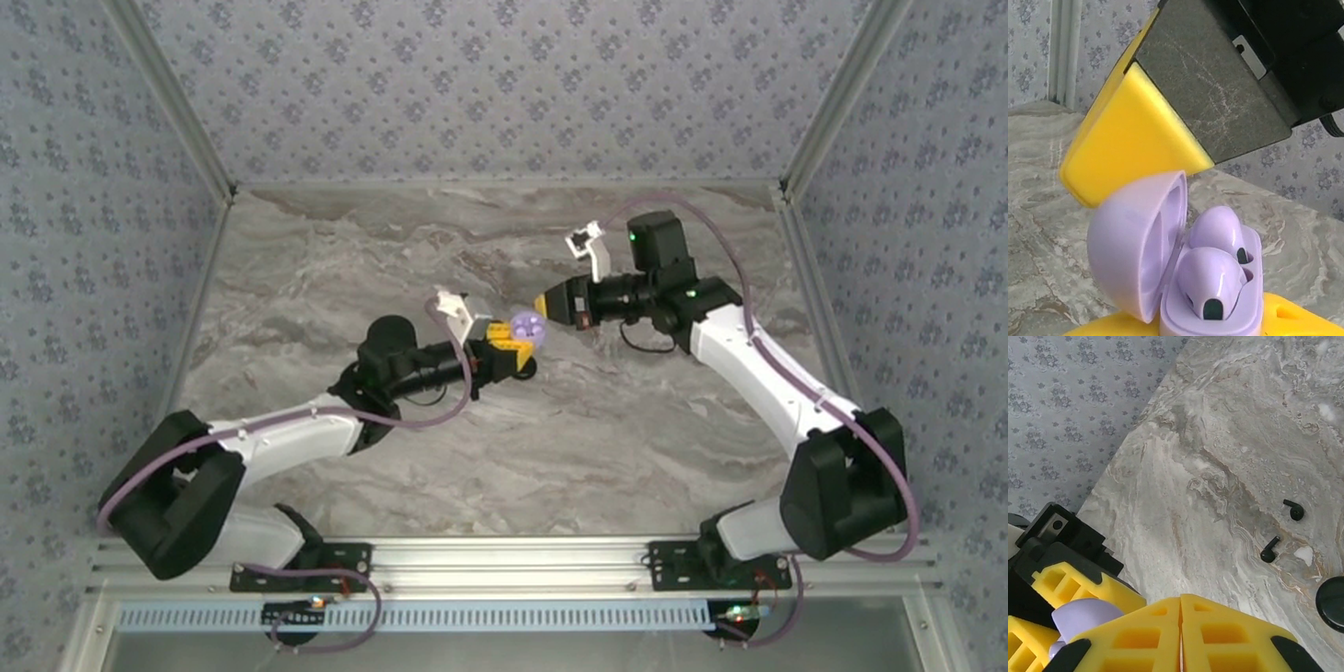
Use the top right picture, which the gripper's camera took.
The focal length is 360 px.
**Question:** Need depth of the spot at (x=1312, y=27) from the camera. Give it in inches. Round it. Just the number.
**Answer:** 4

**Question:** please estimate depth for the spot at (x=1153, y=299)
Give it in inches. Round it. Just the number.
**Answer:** 3

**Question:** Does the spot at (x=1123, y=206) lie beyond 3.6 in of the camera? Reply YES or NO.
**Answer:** NO

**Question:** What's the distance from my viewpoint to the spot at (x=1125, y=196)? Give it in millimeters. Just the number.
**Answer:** 75

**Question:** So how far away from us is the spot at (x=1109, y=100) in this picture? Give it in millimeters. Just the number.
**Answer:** 98

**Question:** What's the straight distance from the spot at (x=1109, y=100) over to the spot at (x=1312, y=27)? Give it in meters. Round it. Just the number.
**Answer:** 0.07

